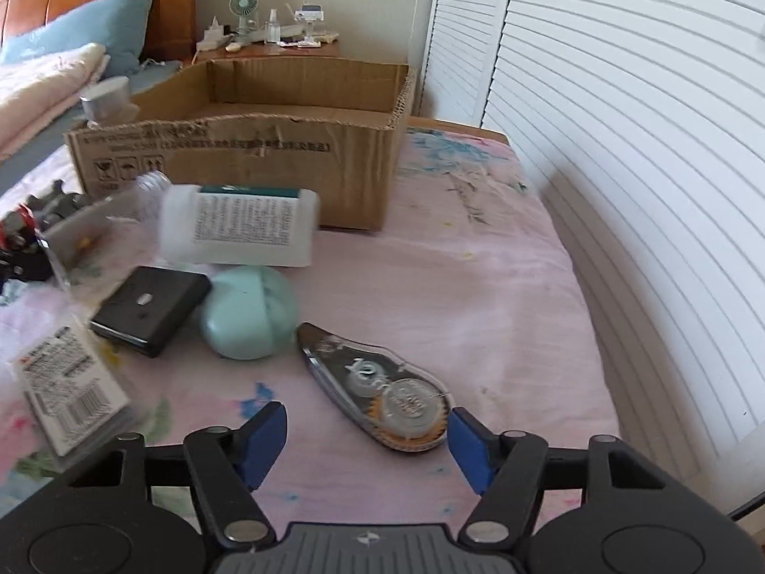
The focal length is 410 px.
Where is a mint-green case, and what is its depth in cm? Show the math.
Location: (250, 320)
Endpoints: (199, 313), (297, 313)
Span in the image = 297 − 199 = 98 px
Real span ≈ 4.9 cm
Depth = focal length × real span / span in the image = 410 × 4.9 / 98 = 20.5 cm
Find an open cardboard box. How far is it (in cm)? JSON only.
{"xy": [250, 161], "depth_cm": 23.8}
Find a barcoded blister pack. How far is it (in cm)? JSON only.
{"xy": [72, 387], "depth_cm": 16.1}
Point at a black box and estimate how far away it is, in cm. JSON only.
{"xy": [149, 315], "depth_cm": 18.3}
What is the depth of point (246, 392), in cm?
18.4
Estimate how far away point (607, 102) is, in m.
0.368
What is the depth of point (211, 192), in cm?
19.5
